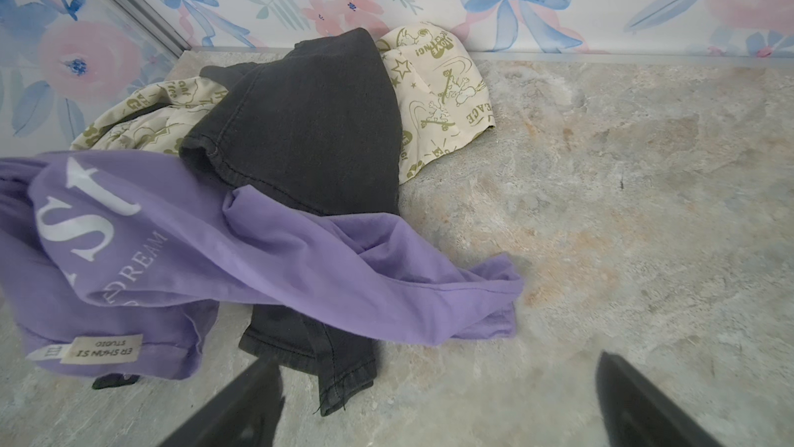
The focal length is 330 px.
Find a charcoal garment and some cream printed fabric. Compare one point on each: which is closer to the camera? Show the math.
Charcoal garment: pixel (308, 116), depth ≈ 34.7 cm
Cream printed fabric: pixel (442, 91), depth ≈ 43.4 cm
Depths: 34.7 < 43.4
Closer to the camera: charcoal garment
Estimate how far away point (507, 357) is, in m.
0.303
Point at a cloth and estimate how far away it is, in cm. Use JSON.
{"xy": [298, 255], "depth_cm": 24.8}
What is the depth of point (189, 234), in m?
0.216
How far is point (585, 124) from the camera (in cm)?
38.6
